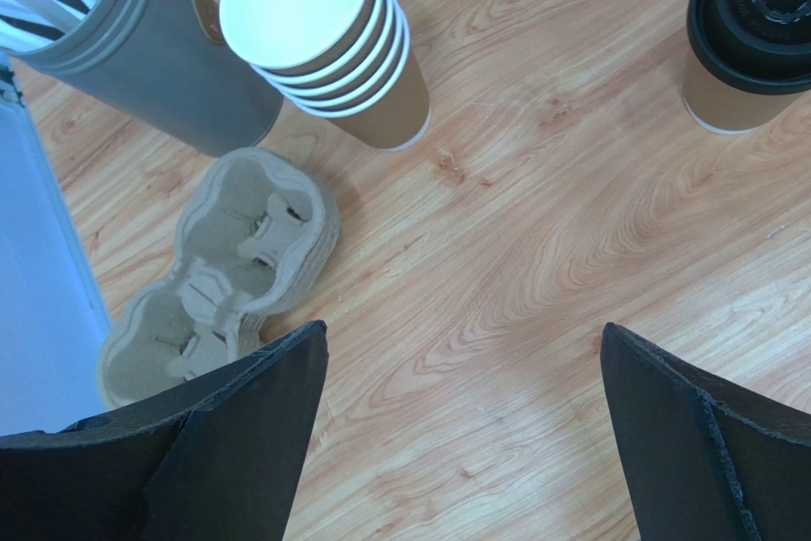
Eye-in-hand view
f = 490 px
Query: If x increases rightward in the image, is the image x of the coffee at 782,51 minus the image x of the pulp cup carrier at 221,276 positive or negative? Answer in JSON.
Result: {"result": "positive"}
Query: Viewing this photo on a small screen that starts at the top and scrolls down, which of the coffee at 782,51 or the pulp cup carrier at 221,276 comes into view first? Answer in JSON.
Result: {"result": "the coffee"}
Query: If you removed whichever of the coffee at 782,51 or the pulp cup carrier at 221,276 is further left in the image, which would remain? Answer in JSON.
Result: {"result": "the coffee"}
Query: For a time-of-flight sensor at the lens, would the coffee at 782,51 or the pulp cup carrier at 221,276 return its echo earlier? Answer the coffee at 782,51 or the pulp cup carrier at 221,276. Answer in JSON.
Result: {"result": "the coffee"}
